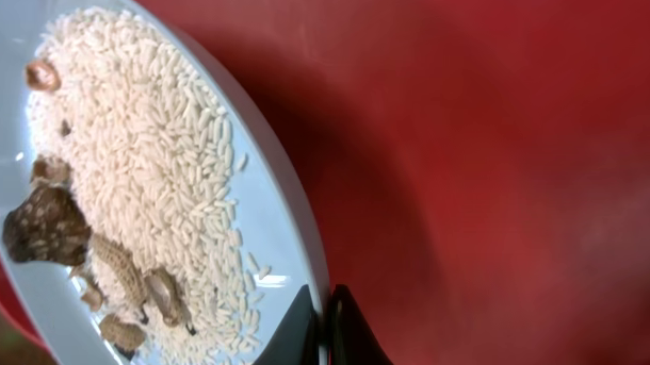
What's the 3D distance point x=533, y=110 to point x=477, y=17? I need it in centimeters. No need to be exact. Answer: ~4 cm.
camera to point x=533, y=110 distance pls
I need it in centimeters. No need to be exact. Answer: ~11 cm.
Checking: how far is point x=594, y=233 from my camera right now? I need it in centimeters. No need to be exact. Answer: ~12 cm.
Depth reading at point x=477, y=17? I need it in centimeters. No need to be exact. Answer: ~11 cm.
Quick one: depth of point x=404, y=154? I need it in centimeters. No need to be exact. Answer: ~13 cm.
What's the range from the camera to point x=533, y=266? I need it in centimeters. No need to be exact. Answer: ~13 cm.
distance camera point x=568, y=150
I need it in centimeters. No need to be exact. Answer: ~11 cm.
